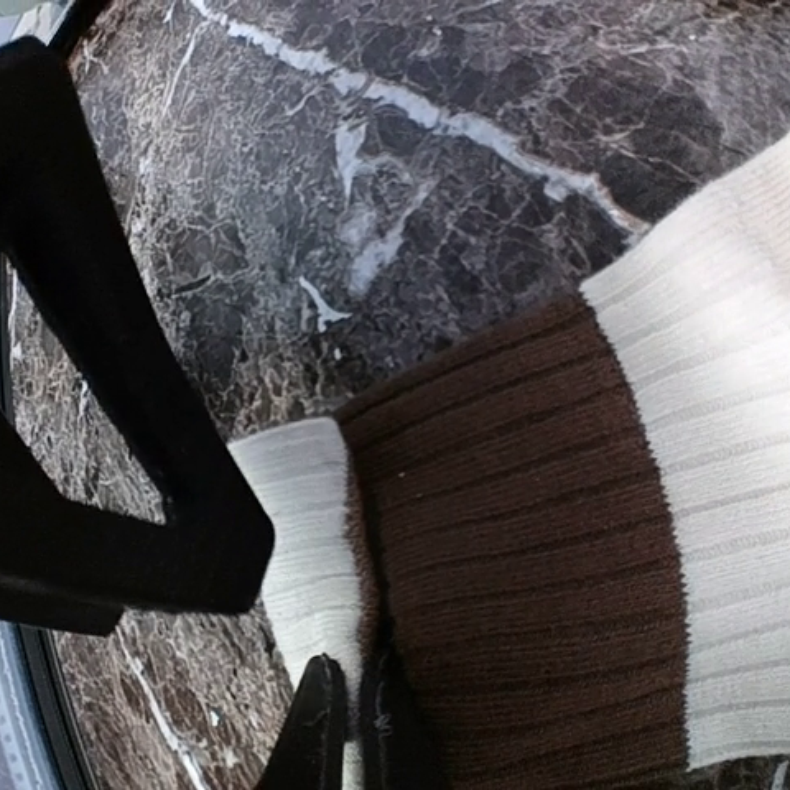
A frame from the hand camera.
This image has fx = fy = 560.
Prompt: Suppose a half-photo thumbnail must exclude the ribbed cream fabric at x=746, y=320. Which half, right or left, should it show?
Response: left

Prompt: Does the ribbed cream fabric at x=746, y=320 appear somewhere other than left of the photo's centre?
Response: yes

